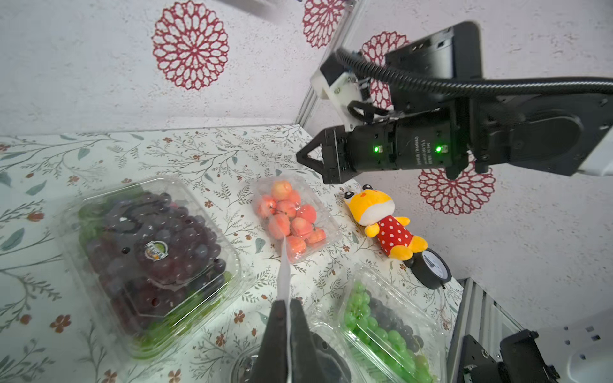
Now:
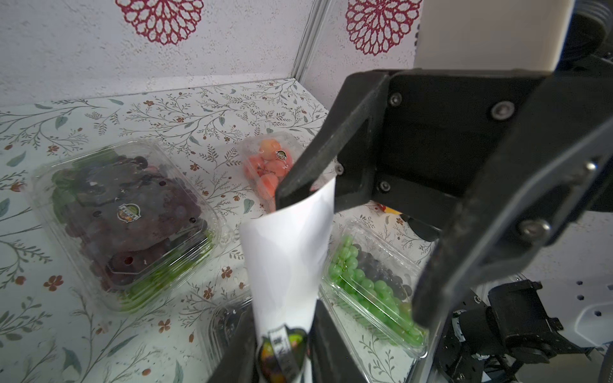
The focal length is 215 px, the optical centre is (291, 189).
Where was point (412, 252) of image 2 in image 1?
[417, 300]
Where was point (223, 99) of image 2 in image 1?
[235, 140]
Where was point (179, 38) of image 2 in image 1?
[202, 85]
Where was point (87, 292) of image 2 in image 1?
[95, 335]
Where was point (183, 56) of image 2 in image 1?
[203, 100]
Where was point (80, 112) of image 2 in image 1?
[102, 145]
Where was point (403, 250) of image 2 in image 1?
[409, 297]
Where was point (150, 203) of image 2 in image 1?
[174, 240]
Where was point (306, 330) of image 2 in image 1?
moved
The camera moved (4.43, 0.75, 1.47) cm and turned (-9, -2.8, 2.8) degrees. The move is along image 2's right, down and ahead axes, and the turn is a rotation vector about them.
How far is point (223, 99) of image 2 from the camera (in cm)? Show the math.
In image 1: (235, 140)
Lens distortion: small, but non-square pixels can throw off triangulation
Depth ≈ 55.4 cm
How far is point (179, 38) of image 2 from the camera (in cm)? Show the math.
In image 1: (202, 85)
Lens distortion: small, but non-square pixels can throw off triangulation
Depth ≈ 48.7 cm
